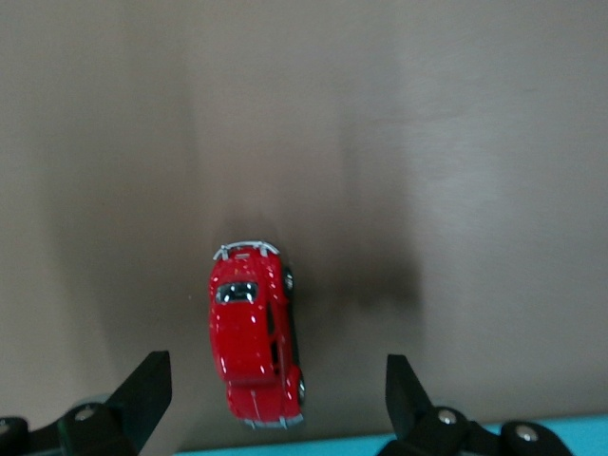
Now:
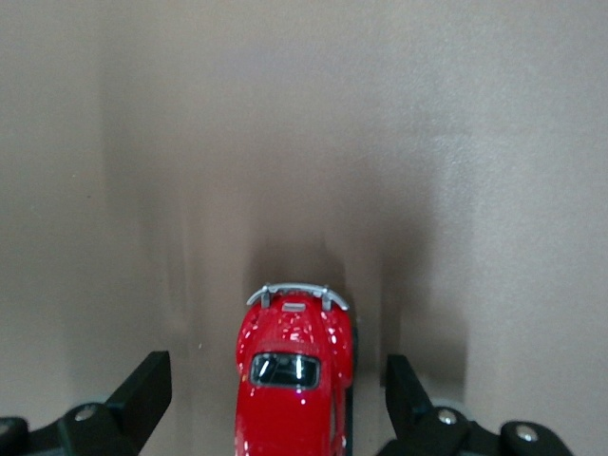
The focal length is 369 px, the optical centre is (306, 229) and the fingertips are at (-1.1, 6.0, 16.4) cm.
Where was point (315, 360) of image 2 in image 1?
[255, 284]
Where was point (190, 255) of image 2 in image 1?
[177, 230]
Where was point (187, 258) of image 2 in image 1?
[175, 233]
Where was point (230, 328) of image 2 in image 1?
[208, 280]
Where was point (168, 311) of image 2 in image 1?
[165, 275]
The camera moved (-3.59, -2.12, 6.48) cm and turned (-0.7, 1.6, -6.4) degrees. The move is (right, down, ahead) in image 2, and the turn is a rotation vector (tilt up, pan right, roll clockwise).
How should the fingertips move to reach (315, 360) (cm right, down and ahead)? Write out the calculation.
In image 1: (255, 284)
Lens distortion: small
Without the rotation = (255, 284) rotated by (0.7, -1.6, 6.4) degrees = (239, 273)
Parallax in y = 273 − 360 = -87 px
Pixels from centre = 273 − 229 = 44 px
Depth = (focal length × move down − pixels from centre × move ahead) ÷ parallax = (369 × (-2.12) − 44 × 6.48) ÷ (-87) = (-782.28 − 285.12) ÷ (-87) = -1067.4 ÷ (-87) = 12.3 cm
Right of the camera = (x − centre x) × depth ÷ focal length = (315 − 306) × 12.3 ÷ 369 = 0.3 cm
Down from the camera = (y − centre y) × depth ÷ focal length = (360 − 229) × 12.3 ÷ 369 = 4.4 cm
Offset = (right, down, depth) − fingertips = (0.3, 4.4, 12.3) − (-1.1, 6.0, 16.4) = (1.4, -1.6, -4.1) cm
Is that point where the fingertips would close? no
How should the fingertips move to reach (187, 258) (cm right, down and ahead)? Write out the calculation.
In image 1: (175, 233)
Lens distortion: small
Without the rotation = (175, 233) rotated by (0.7, -1.6, 6.4) degrees = (164, 213)
Parallax in y = 213 − 258 = -45 px
Pixels from centre = 213 − 229 = -16 px
Depth = (focal length × move down − pixels from centre × move ahead) ÷ parallax = (369 × (-2.12) − (-16) × 6.48) ÷ (-45) = (-782.28 − (-103.68)) ÷ (-45) = -678.6 ÷ (-45) = 15.1 cm
Right of the camera = (x − centre x) × depth ÷ focal length = (187 − 306) × 15.1 ÷ 369 = -4.9 cm
Down from the camera = (y − centre y) × depth ÷ focal length = (258 − 229) × 15.1 ÷ 369 = 1.2 cm
Offset = (right, down, depth) − fingertips = (-4.9, 1.2, 15.1) − (-1.1, 6.0, 16.4) = (-3.8, -4.8, -1.3) cm
Is that point where the fingertips would close? no
